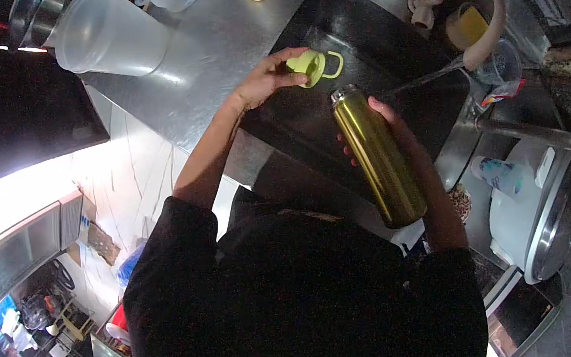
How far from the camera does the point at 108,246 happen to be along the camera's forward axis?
1.871 metres

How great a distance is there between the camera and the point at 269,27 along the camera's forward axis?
0.432 m

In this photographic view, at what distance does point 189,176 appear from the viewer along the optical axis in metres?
0.344

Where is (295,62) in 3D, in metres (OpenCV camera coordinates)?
(0.015, -0.189, 0.357)

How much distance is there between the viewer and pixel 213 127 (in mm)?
348

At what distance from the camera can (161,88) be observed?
468 mm

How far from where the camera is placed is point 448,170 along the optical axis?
0.508 m

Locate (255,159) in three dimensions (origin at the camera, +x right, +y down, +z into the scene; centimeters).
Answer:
(-6.5, -4.1, 52.1)

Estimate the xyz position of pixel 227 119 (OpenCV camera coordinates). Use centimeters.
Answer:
(-8.9, -9.0, 34.9)

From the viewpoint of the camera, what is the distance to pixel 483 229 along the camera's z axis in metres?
0.546

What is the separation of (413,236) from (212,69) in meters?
0.628

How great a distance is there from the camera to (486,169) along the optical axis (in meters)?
0.426

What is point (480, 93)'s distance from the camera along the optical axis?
430 mm
